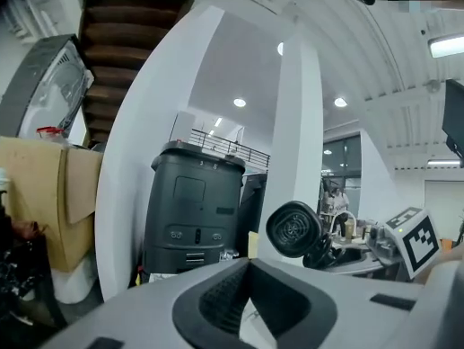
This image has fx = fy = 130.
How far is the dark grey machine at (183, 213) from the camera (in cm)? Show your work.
Physical size ≈ 51.8 cm
Edge pixels: (147, 209), (237, 219)
Apparent size = √((237 - 147)² + (219 - 209)²) = 91 px
Depth = focal length · physical size / apparent size = 130 · 51.8 / 91 = 74.0 cm
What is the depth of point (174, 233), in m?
0.646
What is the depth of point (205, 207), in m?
0.725
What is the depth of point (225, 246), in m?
0.798
